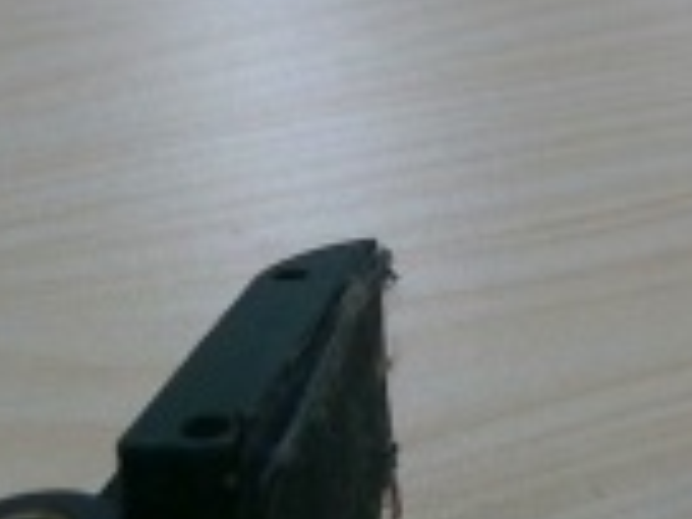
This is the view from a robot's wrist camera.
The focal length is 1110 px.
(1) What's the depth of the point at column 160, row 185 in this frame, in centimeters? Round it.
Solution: ~23 centimeters.
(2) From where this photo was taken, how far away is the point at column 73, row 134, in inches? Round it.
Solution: ~10 inches.
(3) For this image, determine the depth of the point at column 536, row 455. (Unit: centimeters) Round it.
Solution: ~17 centimeters.
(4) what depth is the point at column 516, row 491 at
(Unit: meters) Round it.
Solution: ~0.16 meters.
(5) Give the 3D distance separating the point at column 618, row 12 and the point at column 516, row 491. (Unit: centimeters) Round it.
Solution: ~16 centimeters.
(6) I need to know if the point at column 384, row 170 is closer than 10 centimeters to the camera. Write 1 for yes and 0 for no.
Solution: 0
